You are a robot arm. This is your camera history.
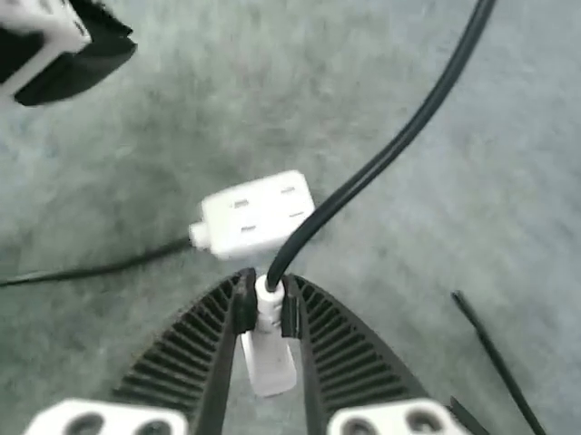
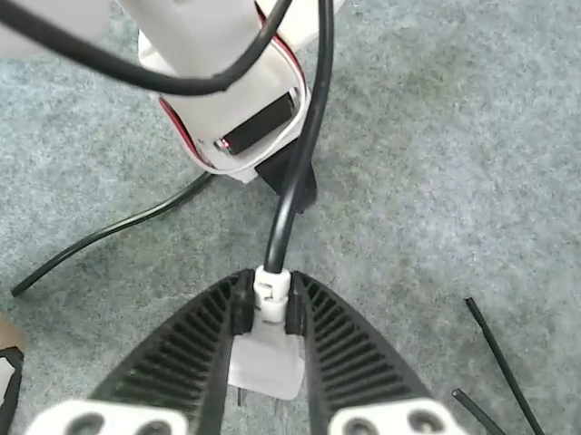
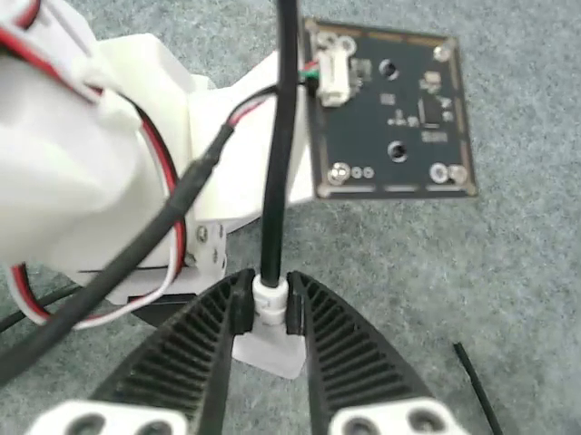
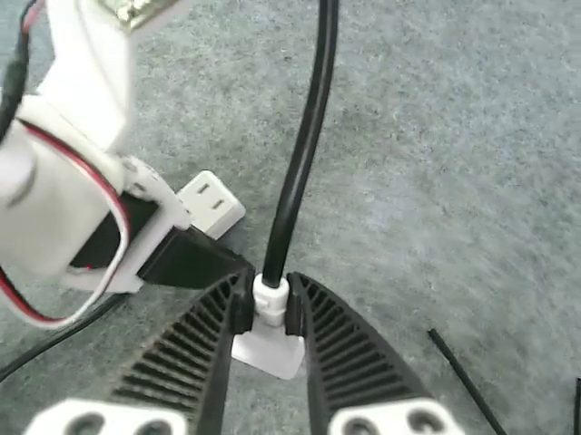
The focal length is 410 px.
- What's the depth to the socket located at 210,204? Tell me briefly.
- Its depth is about 9.3 inches.
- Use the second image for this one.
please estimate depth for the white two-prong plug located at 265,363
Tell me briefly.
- 5.6 inches.
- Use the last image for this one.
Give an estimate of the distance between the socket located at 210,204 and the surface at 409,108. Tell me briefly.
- roughly 6.0 inches
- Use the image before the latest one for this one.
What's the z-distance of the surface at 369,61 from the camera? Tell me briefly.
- It's about 3.4 inches away.
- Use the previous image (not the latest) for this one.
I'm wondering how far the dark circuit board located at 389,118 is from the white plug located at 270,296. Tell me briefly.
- Estimated: 2.5 inches.
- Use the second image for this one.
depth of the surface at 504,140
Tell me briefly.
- About 10.5 inches.
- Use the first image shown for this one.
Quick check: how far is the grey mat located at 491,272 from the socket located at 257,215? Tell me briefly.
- Roughly 4.9 inches in a straight line.
